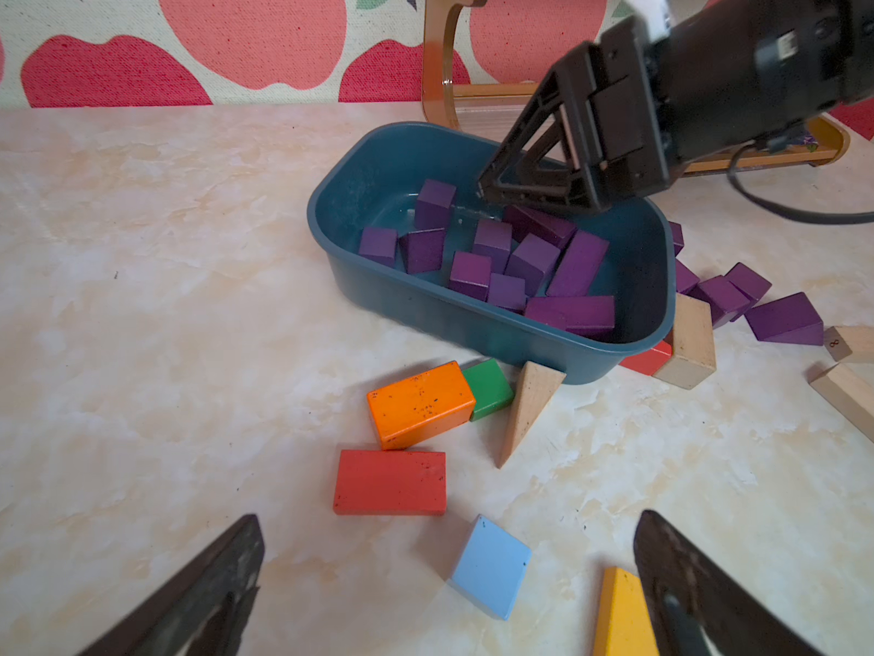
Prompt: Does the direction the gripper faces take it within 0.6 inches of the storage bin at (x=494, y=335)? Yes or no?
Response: no

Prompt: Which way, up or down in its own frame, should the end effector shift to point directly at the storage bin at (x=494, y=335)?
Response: down

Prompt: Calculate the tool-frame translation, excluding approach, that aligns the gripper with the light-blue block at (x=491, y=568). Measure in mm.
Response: 22 millimetres right, 85 millimetres down

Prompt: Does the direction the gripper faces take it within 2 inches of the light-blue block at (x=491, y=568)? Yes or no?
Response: no

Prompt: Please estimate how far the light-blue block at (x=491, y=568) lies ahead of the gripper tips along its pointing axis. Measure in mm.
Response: 41 millimetres

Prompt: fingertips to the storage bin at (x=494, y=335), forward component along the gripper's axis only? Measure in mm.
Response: 142 millimetres

